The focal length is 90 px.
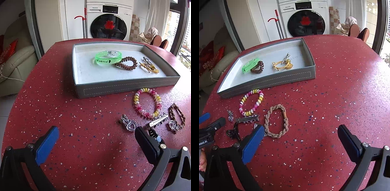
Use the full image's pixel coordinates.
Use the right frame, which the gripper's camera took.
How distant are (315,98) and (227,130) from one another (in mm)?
196

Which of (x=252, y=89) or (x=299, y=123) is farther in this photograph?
(x=252, y=89)

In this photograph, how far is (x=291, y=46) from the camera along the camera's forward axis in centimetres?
32.4

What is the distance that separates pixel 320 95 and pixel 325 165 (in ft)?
0.415

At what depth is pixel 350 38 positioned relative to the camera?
341mm

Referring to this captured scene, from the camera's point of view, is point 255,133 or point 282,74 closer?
point 255,133

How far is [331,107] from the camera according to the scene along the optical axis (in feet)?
0.500

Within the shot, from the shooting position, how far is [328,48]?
285 millimetres

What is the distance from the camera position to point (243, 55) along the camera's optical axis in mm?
329

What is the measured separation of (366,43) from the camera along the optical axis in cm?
30.3

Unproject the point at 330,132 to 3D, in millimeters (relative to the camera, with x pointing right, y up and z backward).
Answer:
(57, -59, -127)

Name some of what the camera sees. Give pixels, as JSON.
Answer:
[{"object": "tan braided rope hair tie", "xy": [276, 122]}]

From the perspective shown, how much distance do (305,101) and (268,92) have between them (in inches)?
3.45

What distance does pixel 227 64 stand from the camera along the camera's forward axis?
835 millimetres

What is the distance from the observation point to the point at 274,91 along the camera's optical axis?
0.202 meters

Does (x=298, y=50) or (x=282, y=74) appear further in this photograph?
(x=298, y=50)

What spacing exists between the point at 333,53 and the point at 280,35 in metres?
0.930

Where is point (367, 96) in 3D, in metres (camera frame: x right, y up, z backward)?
(0.155, 0.001, -0.148)
